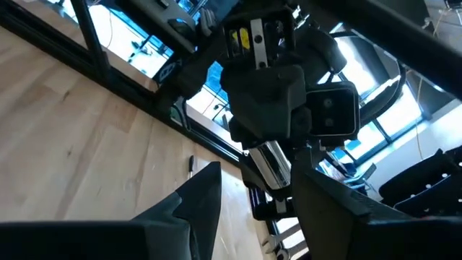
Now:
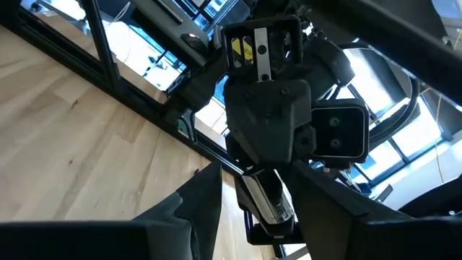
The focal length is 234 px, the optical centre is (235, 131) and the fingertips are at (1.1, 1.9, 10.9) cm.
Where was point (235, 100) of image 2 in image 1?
[235, 85]
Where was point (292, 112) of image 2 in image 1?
[289, 94]
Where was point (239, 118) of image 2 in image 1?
[240, 102]
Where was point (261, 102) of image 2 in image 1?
[259, 86]
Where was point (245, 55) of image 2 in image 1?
[242, 44]
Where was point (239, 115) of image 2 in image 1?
[240, 99]
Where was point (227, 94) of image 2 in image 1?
[224, 81]
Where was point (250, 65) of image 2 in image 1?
[246, 53]
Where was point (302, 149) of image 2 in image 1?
[298, 130]
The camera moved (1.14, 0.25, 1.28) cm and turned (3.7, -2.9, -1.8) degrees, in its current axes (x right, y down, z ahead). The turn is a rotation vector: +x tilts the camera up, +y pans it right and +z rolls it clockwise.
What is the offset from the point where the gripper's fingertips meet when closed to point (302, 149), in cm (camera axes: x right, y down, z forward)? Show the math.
In image 1: (298, 130)
Lens distortion: small
Corrected for the turn = (298, 130) rotated by (-3.7, 2.9, 1.8) degrees = (311, 147)
Disparity in x = 311 - 302 = 9 px, too small to triangulate
Depth by eye ~ 19.3 cm
Right of the camera = (x - centre x) * depth / focal length = (302 - 235) * 19.3 / 234 = 5.5 cm
Down from the camera = (y - centre y) * depth / focal length = (149 - 131) * 19.3 / 234 = 1.5 cm
Offset = (right, down, depth) - fingertips = (5.5, 1.5, 19.3) - (1.1, 1.9, 10.9) = (4.4, -0.4, 8.4) cm
Would the fingertips close on that exact spot? no
